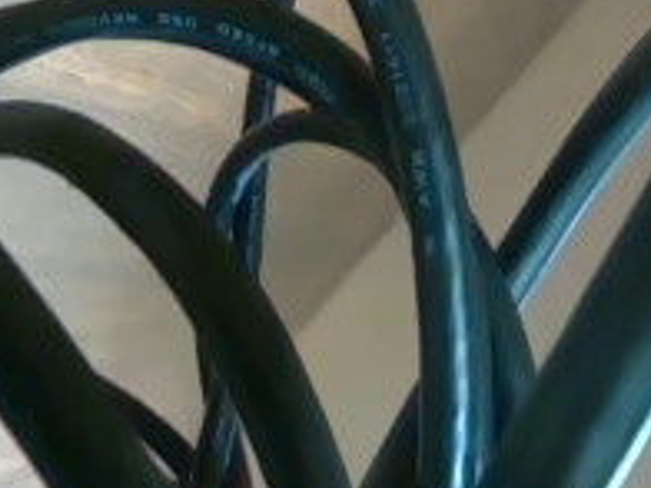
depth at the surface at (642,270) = 70 mm
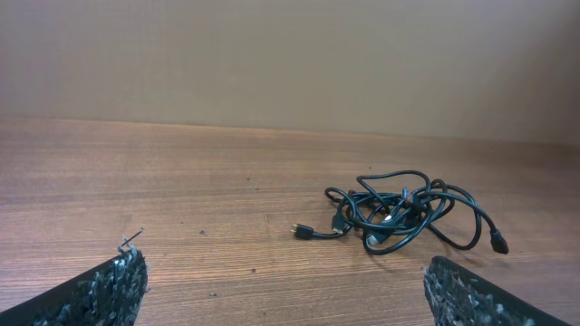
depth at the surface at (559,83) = 717 mm
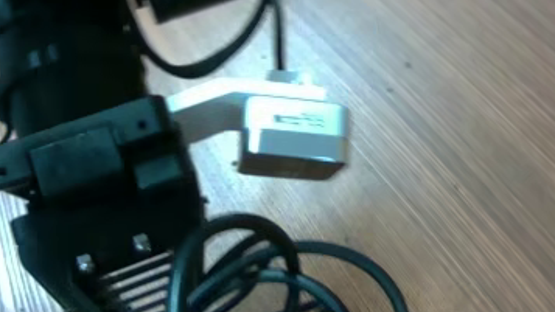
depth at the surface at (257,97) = 197 mm
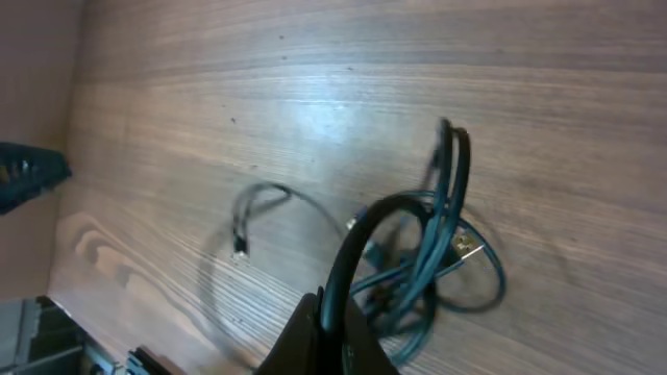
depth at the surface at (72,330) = 2144 mm
